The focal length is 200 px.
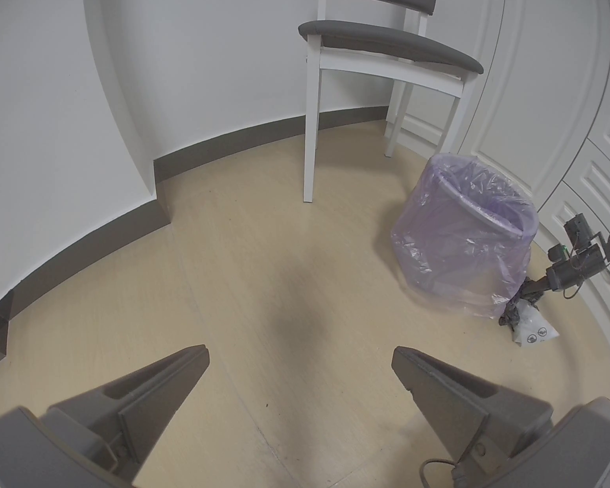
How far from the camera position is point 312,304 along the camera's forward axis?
39.2cm

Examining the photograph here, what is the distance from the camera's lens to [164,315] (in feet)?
1.166

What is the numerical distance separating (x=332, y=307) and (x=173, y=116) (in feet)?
2.527

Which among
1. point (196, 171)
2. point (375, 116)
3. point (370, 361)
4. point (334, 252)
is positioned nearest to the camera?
point (370, 361)

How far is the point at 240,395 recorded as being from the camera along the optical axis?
27.8cm

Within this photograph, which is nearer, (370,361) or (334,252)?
(370,361)

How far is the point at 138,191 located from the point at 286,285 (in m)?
0.443

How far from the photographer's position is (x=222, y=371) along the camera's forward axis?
0.991 ft

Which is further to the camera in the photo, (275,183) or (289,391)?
(275,183)

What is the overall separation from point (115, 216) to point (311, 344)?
0.571 m

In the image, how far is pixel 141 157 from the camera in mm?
460

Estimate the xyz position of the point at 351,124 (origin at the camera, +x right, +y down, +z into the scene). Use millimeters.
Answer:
(262, -669, 1038)

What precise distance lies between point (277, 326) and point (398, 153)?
0.886m

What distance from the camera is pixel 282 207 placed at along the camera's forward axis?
57.1 cm

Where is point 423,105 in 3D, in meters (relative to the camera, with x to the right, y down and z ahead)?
(0.516, -0.604, 0.709)

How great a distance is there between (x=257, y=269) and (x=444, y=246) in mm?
363

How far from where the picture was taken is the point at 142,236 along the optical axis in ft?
1.596

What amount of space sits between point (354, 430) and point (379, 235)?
0.431m

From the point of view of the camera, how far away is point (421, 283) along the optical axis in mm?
349

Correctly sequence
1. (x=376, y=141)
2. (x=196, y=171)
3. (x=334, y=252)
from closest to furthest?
(x=334, y=252), (x=196, y=171), (x=376, y=141)

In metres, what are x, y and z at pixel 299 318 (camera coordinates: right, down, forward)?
(-0.010, 0.142, 0.373)

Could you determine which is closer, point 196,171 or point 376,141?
point 196,171

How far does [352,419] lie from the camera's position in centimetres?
25.9
